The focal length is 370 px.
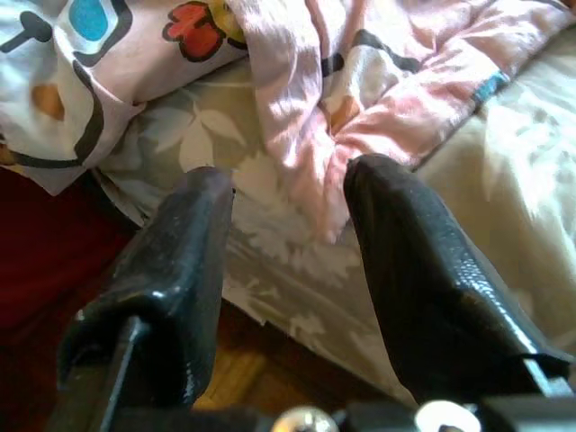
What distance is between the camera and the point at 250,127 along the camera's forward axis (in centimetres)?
22.2

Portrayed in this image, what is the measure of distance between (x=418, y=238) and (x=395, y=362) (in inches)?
1.11

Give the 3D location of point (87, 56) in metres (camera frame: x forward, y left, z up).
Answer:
(0.244, 0.134, 0.107)

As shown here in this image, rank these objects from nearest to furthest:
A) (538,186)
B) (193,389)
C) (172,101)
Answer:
(193,389) < (538,186) < (172,101)

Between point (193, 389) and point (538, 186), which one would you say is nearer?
point (193, 389)

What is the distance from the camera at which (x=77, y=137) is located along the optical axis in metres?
0.258

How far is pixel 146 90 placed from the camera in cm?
23.9

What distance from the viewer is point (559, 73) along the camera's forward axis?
214 millimetres

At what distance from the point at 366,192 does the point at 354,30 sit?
0.175 m

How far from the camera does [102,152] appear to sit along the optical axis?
26.7cm

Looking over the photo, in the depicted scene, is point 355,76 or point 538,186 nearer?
point 538,186

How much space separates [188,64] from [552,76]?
22.3 cm

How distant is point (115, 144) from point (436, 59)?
22.9 centimetres

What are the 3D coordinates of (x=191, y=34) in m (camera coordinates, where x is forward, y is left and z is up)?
(0.223, 0.058, 0.111)

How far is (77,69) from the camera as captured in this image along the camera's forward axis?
24.0cm

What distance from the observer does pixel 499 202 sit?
0.178 meters

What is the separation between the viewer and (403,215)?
0.066 m
